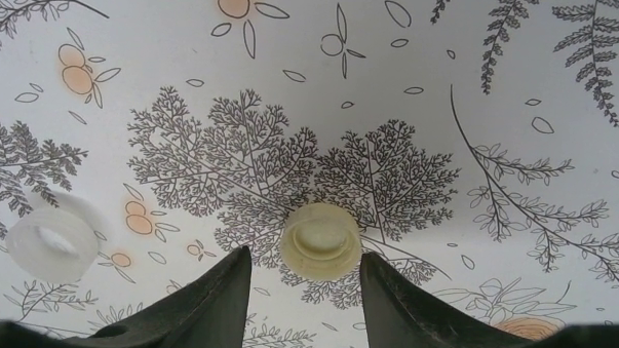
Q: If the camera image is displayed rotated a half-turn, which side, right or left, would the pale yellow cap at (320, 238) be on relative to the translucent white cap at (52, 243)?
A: Left
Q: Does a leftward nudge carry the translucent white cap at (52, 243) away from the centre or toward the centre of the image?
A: Away from the centre
